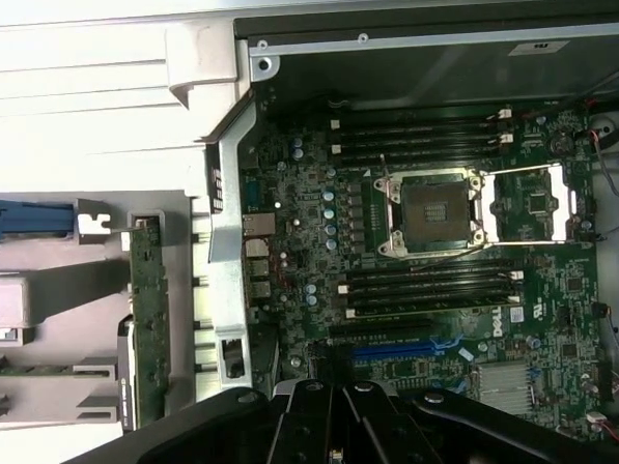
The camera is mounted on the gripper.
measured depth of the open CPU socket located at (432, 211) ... 35 centimeters
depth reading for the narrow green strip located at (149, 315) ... 31 centimeters
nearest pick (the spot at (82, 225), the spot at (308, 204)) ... the spot at (82, 225)
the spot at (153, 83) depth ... 36 centimeters
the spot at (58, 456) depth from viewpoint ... 37 centimeters
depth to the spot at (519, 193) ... 35 centimeters
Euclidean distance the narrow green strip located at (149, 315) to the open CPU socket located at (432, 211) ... 25 centimeters
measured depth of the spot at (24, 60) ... 36 centimeters
